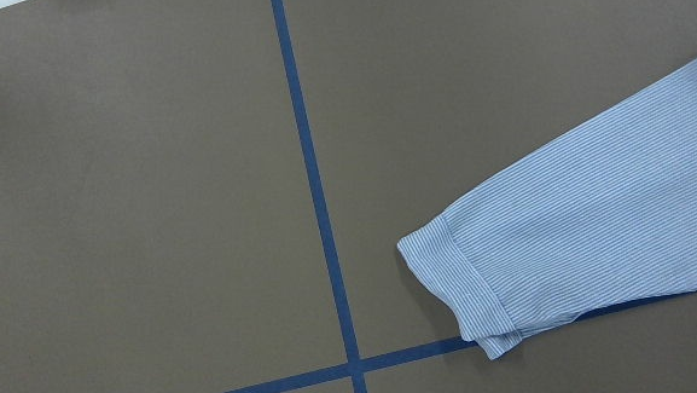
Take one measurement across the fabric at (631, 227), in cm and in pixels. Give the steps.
Real size ≈ 14.5 cm
Edge pixels: (576, 128), (670, 295)
Size in the image = √((670 - 576)² + (295 - 128)²) = 192 px
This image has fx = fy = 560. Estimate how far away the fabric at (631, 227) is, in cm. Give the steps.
Distance from the camera = focal length · real size / size in the image = 560 · 14.5 / 192 = 42.3 cm
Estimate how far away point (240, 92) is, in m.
0.496
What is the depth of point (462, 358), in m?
0.432
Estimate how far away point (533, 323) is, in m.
0.420
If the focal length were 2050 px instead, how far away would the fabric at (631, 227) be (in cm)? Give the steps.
Distance from the camera = focal length · real size / size in the image = 2050 · 14.5 / 192 = 154.8 cm
